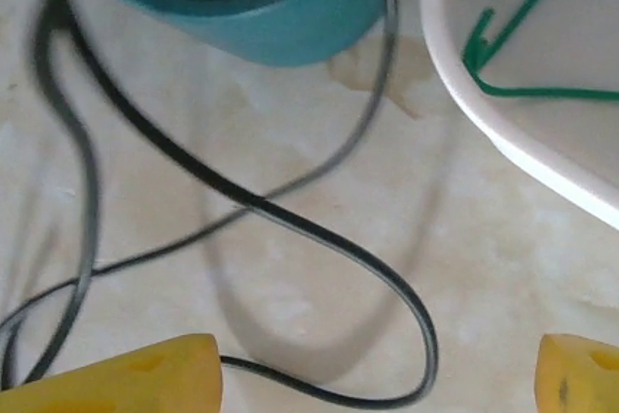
Suppose the left side of the image were blacked out. Would the part of the white bin at x=608, y=28 be hidden?
No

Which border of the image, right or left, is nearer to the white bin at x=608, y=28?
Right

